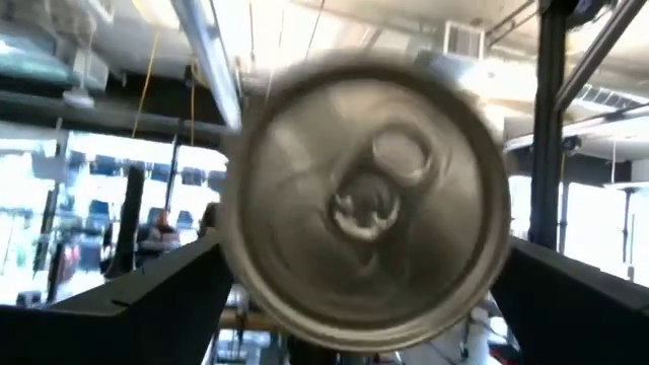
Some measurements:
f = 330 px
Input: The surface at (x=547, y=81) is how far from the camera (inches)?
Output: 20.8
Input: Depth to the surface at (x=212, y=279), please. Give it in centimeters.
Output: 8.7
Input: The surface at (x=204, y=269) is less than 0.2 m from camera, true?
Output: Yes
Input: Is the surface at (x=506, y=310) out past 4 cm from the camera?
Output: Yes
